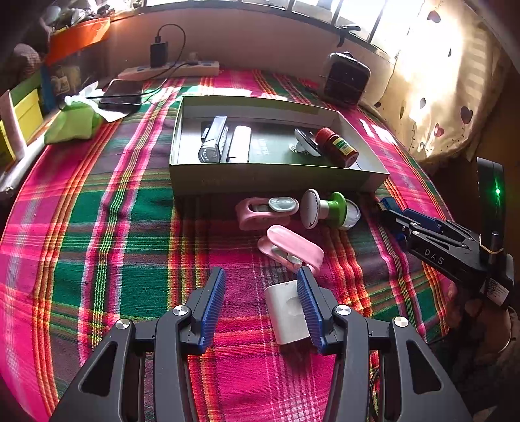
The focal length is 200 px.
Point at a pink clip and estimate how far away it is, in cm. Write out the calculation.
Location: (292, 248)
Endpoints: (265, 235), (320, 267)
Size in the image = sqrt((320 - 265)^2 + (267 - 235)^2) = 64 px
Real size ≈ 4.6 cm
Depth = focal length * real size / size in the image = 200 * 4.6 / 64 = 14.4 cm
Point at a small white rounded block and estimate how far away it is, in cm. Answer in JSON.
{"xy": [286, 315], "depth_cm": 11.3}
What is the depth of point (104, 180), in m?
0.160
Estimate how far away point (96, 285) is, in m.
0.108
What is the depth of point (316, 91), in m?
0.405
